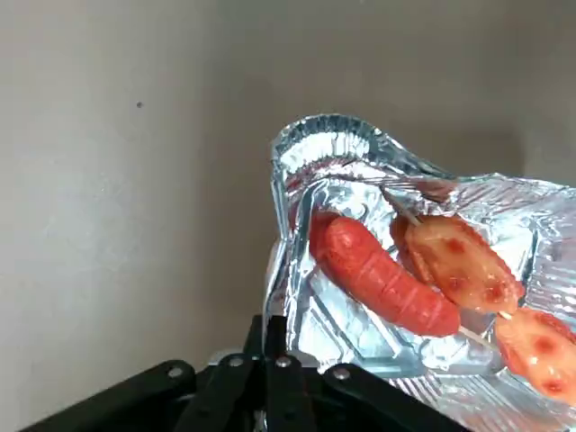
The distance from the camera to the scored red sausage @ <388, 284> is 18.4 cm.
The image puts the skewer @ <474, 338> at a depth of 21.8 cm.
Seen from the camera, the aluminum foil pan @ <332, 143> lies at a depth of 15.9 cm.
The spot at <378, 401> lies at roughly 9.0 cm from the camera.
